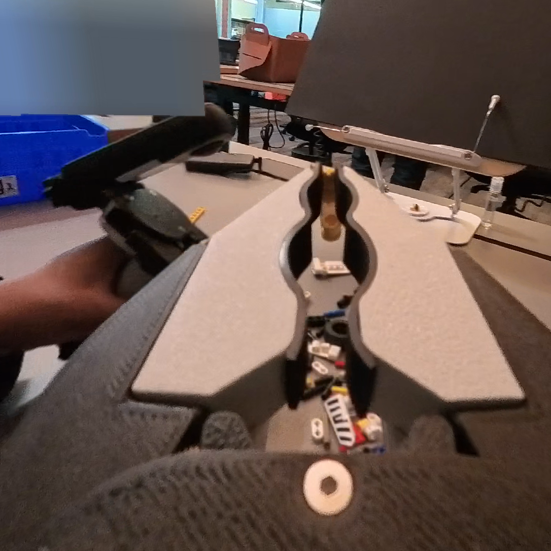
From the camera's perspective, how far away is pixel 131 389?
73mm

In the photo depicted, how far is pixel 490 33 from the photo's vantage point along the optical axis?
48.5cm

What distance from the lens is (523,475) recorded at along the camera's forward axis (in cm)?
5.6

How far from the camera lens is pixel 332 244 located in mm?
566

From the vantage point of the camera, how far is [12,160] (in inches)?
22.92

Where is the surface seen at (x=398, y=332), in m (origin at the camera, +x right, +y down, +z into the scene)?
(0.023, 0.010, 0.075)

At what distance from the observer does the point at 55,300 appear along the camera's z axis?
0.28 m

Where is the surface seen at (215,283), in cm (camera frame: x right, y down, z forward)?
(-1.1, 0.0, 8.8)

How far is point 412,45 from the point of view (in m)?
0.55

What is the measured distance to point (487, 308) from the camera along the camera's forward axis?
7.6 centimetres

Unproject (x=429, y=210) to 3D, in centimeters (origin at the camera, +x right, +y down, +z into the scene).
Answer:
(27.3, -11.6, 67.3)

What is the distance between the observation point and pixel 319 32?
644mm
